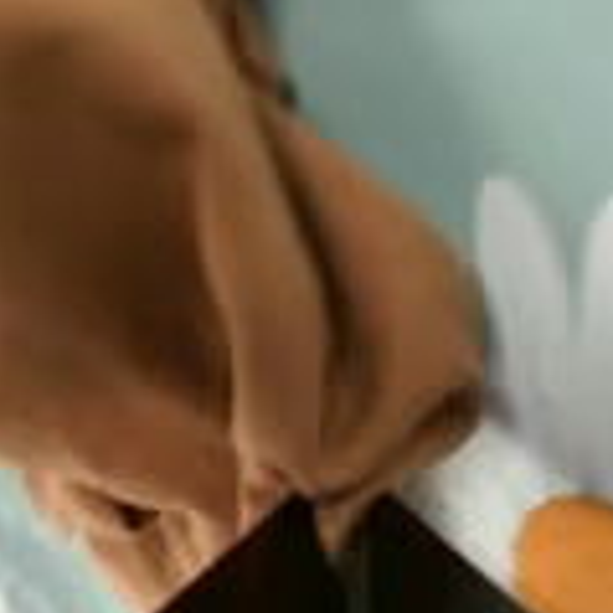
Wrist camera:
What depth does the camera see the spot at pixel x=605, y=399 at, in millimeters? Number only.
148
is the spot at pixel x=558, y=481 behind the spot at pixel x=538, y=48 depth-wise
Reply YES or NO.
YES
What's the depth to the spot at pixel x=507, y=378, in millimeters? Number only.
161
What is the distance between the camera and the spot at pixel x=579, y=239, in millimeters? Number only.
142
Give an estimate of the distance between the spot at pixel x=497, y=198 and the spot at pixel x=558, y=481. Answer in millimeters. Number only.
40
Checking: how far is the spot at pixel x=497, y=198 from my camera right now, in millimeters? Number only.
150
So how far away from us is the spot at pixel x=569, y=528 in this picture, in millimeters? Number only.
160
